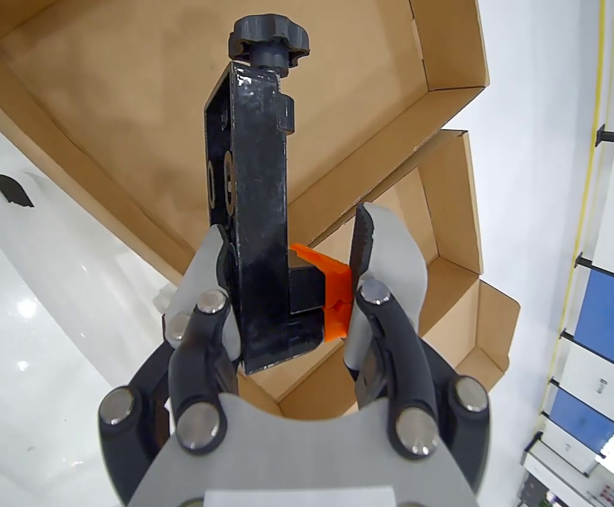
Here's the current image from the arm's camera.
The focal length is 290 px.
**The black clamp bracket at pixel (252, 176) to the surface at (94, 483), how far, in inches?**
15.0

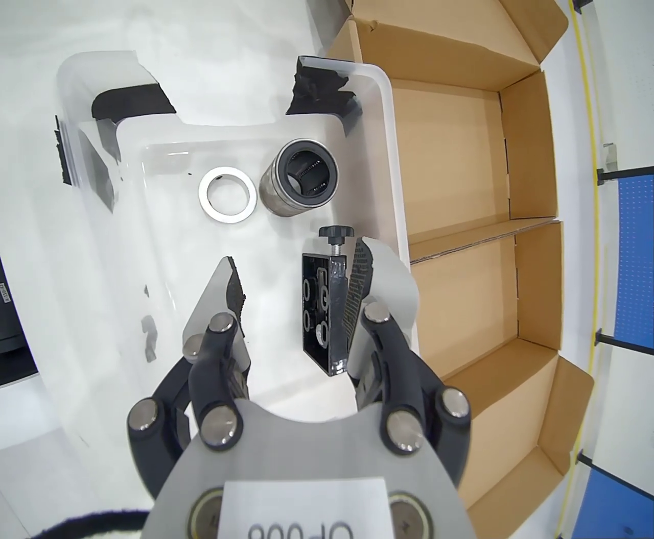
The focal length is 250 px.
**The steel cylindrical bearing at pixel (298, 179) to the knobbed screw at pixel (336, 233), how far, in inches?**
2.4

